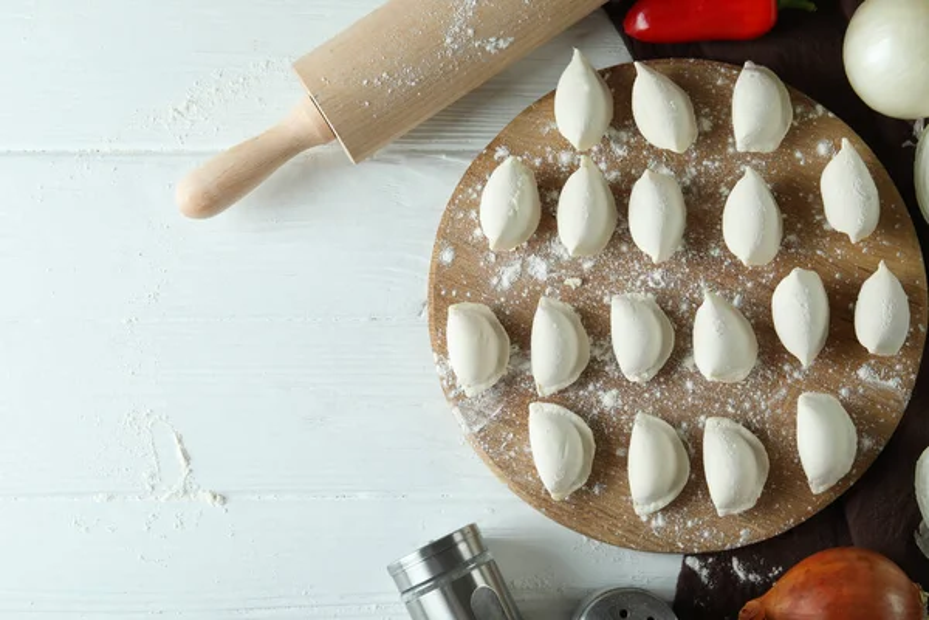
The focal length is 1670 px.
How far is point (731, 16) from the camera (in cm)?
93.4
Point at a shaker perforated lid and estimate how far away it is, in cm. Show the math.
Position in the image: (438, 558)
Endpoints: (394, 578), (482, 537)
Size in the image = sqrt((482 - 394)**2 + (578 - 537)**2) = 97 px
Physical size ~ 5.2 cm
Distance from the camera = focal length * physical size / size in the image = 1670 * 5.2 / 97 = 89.5 cm
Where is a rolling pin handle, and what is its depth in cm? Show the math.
Position in the image: (251, 163)
Endpoints: (180, 208), (322, 117)
Size in the image = sqrt((322 - 180)**2 + (208 - 117)**2) = 169 px
Physical size ~ 9.2 cm
Distance from the camera = focal length * physical size / size in the image = 1670 * 9.2 / 169 = 90.9 cm
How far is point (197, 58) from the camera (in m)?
0.954
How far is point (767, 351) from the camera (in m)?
0.921
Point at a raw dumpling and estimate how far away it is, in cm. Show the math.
Position in the image: (582, 104)
Endpoints: (578, 50), (586, 149)
Size in the image = sqrt((586 - 578)**2 + (149 - 50)**2) = 99 px
Physical size ~ 5.4 cm
Distance from the camera = focal length * physical size / size in the image = 1670 * 5.4 / 99 = 91.1 cm
